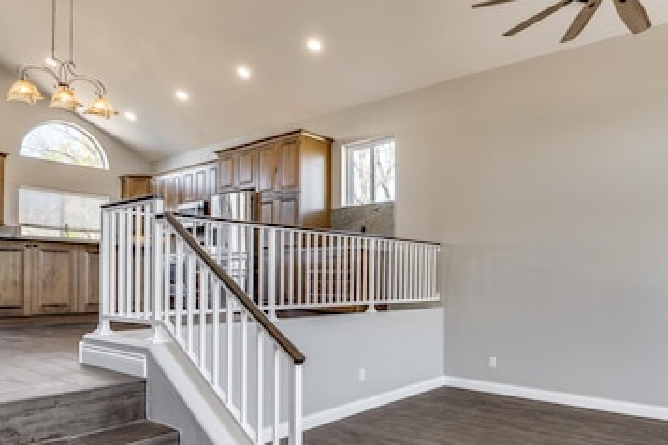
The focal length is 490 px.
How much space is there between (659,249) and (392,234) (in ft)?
9.97

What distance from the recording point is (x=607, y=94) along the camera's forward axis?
5080mm

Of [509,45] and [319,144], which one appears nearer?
[509,45]

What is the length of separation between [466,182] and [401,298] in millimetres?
1633

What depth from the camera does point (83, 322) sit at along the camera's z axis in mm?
6452

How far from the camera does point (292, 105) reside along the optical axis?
757cm

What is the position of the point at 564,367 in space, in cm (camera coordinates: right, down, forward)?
(242, 154, 495)

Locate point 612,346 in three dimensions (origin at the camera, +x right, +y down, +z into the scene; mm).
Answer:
(2761, 1248, 4672)

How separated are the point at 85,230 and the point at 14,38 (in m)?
3.42

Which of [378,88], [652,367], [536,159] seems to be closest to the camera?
[652,367]

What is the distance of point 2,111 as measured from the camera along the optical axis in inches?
365

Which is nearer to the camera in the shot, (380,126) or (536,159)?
(536,159)

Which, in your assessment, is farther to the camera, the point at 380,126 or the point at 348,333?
the point at 380,126

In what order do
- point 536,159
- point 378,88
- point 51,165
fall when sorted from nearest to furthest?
point 536,159
point 378,88
point 51,165

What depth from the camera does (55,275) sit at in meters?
6.31

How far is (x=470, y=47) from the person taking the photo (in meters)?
5.66

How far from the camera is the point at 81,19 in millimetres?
7515

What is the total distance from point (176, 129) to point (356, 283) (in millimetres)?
5809

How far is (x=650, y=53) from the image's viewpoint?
4882 millimetres

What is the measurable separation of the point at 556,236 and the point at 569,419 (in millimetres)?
1882

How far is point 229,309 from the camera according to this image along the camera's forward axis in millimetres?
2326

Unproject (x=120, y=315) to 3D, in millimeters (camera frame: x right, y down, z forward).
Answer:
(-1325, 598, 3075)

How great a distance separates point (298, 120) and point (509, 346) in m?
4.55
